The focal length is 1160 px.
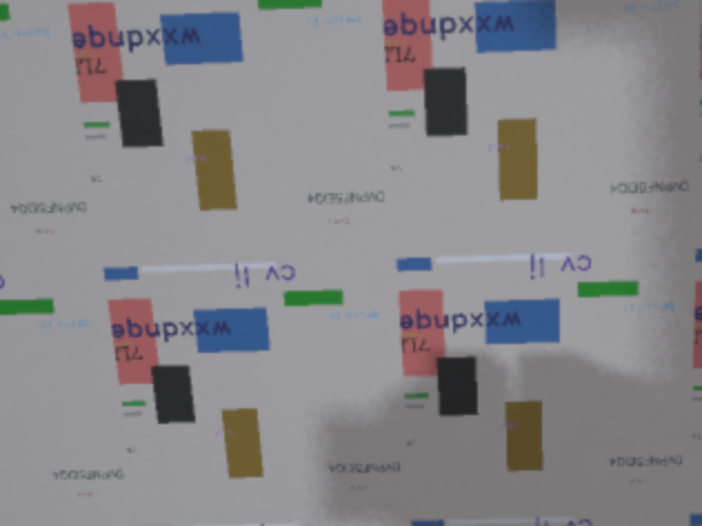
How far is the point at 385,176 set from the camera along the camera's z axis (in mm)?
221

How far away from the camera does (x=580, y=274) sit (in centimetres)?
22.3

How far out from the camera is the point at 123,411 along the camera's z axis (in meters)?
0.242

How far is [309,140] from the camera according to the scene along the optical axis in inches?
8.68

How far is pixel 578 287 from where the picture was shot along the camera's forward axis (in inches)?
8.82

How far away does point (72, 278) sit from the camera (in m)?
0.234

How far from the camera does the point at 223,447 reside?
0.243 m

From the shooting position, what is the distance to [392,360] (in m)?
0.233
